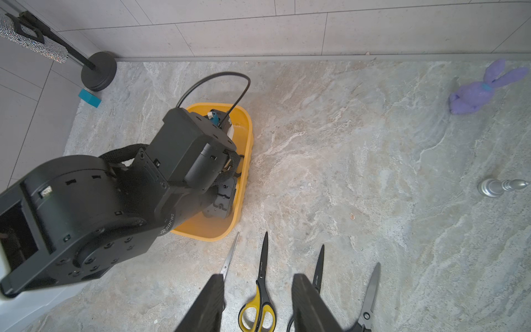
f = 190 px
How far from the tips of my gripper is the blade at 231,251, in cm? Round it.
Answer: 31 cm
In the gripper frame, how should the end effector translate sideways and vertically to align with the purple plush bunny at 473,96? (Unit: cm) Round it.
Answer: Right by 34 cm and up by 6 cm
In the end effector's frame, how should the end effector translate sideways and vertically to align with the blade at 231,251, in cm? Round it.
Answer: Left by 6 cm and down by 22 cm
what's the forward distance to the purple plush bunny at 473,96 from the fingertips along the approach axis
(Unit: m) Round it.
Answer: 0.26 m
